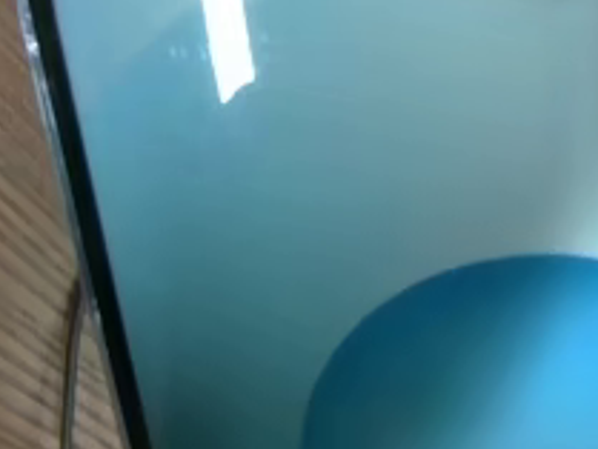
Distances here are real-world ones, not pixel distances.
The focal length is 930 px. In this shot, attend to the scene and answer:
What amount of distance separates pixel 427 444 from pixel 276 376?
0.043ft

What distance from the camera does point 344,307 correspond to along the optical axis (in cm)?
7.1

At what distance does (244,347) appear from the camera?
0.074 meters

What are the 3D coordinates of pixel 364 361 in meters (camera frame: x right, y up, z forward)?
(0.005, -0.011, 0.072)

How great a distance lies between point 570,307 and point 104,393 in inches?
12.66

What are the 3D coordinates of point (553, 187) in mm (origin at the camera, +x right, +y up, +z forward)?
(18, 3, 64)

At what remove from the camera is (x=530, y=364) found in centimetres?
6.9

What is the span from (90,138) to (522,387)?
36 mm

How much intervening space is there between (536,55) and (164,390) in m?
0.039

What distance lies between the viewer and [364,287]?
7.0 centimetres

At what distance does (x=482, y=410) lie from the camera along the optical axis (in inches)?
2.82

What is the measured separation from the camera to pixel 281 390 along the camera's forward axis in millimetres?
74

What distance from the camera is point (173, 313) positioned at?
7.4cm

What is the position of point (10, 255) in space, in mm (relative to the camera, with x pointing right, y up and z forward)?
(-85, -11, 316)

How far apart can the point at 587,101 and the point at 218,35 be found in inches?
0.99

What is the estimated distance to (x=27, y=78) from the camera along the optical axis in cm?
27.5

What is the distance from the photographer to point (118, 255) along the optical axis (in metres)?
0.074
